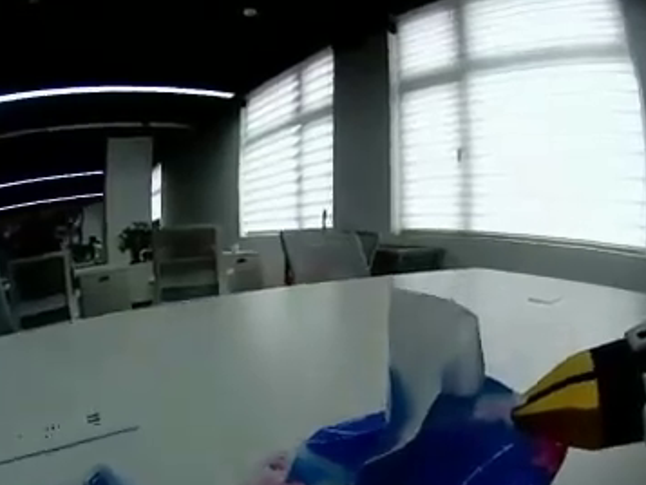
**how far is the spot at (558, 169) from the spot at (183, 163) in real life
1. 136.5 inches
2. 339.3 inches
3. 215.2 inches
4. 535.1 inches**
3. 215.2 inches

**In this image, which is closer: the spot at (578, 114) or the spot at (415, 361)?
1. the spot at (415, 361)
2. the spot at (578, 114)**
1. the spot at (415, 361)

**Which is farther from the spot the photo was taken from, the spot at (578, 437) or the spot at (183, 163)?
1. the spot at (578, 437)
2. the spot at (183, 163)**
2. the spot at (183, 163)

